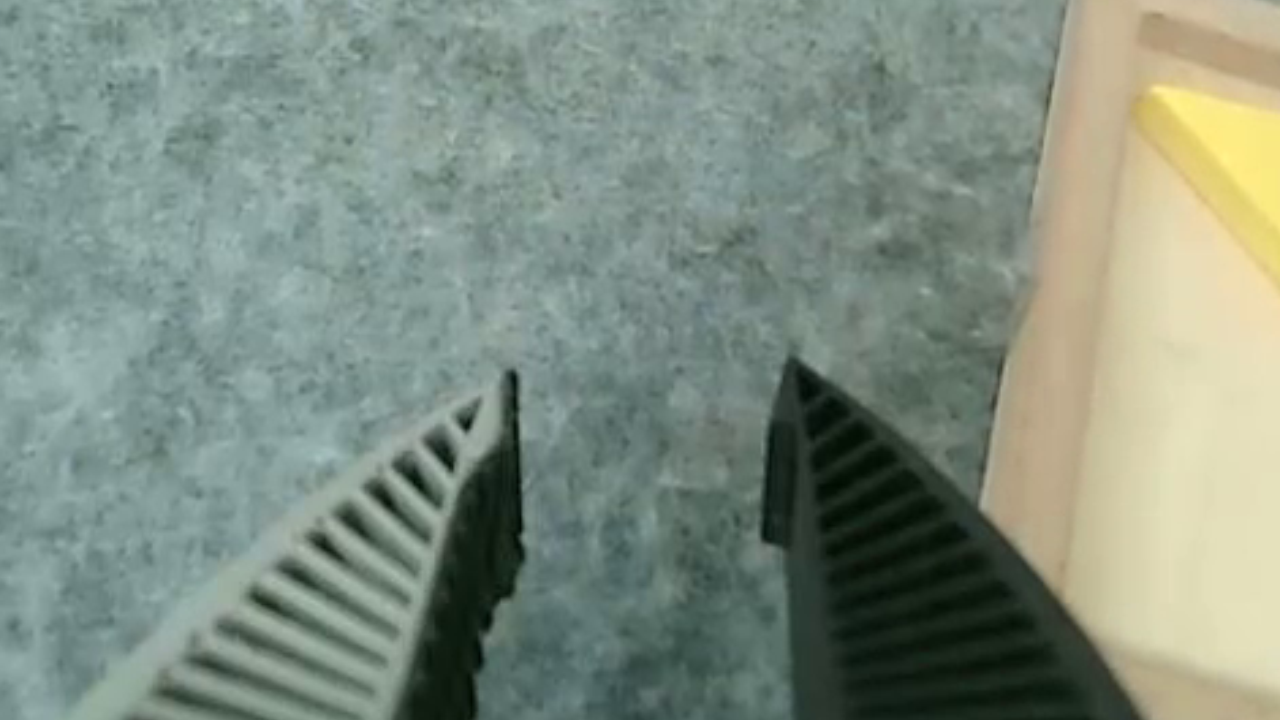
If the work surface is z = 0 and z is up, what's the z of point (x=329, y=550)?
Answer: 53 mm
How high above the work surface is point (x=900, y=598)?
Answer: 66 mm
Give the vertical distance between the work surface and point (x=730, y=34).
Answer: 0 mm
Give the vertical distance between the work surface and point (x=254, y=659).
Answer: 63 mm
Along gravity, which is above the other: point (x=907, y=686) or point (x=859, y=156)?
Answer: Point (x=907, y=686)
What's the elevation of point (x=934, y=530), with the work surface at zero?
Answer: 62 mm
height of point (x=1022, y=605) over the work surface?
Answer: 71 mm
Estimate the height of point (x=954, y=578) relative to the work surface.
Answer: 66 mm
